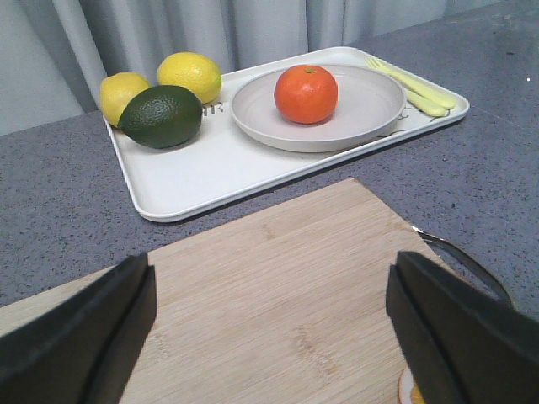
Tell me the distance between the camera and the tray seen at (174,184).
403 millimetres
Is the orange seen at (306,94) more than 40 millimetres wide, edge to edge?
yep
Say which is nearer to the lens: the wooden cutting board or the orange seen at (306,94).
the wooden cutting board
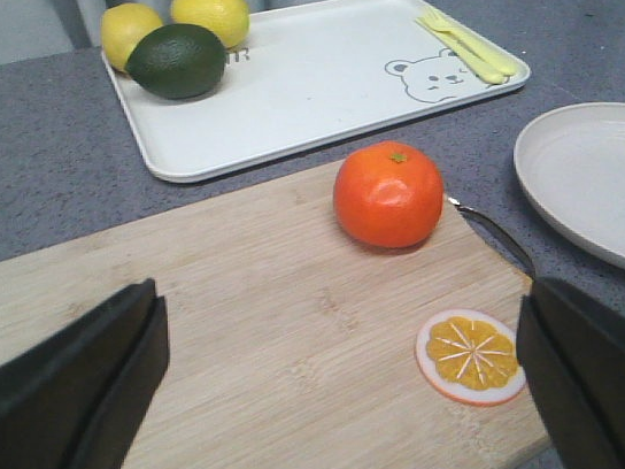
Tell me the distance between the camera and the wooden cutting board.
288 millimetres
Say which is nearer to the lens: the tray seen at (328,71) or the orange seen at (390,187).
the orange
